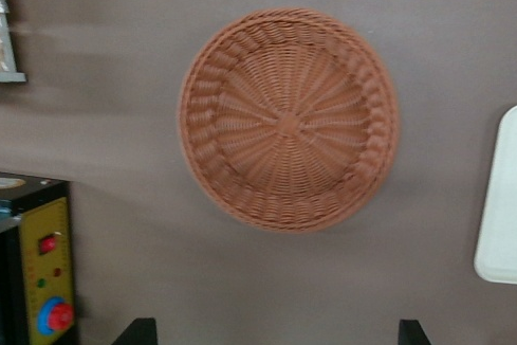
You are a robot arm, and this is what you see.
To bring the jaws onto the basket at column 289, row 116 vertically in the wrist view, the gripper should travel 90 mm up.
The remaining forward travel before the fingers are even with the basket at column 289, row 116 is 434 mm.
